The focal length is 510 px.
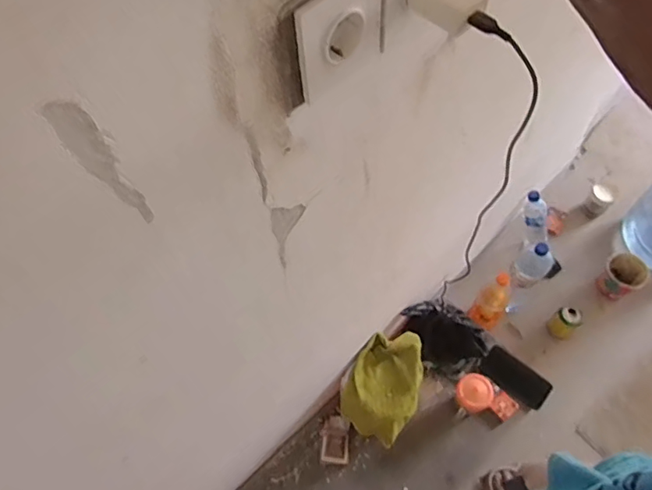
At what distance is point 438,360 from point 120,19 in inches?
43.95

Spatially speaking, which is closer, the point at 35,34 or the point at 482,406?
the point at 35,34

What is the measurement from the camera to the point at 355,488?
1137mm

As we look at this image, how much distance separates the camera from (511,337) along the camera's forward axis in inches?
54.10

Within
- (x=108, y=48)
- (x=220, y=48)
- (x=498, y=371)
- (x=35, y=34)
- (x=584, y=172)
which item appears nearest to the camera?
(x=35, y=34)

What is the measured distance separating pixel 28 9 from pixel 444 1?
0.295 metres

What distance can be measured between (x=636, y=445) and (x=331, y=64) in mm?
1257

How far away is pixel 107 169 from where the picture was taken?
1.057ft

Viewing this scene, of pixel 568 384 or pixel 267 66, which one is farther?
pixel 568 384

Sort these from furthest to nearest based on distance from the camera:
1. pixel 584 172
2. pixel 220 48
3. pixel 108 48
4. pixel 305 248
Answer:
pixel 584 172 → pixel 305 248 → pixel 220 48 → pixel 108 48

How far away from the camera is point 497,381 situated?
1.216 m

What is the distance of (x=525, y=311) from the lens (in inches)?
54.74

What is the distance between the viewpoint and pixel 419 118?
2.011 ft

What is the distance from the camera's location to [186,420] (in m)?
0.672

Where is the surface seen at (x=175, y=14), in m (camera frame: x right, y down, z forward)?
(-0.086, -0.132, 0.289)

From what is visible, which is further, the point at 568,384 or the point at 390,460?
the point at 568,384

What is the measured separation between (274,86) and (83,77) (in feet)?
0.487

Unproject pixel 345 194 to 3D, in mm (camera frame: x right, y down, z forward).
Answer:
(23, -59, 592)

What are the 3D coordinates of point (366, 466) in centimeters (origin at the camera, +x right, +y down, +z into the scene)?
(9.2, 50.7, 115.4)

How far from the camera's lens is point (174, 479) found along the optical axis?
0.694 meters

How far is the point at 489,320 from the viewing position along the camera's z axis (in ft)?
4.407

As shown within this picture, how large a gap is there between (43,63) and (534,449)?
1.282 m

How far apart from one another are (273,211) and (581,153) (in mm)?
1360
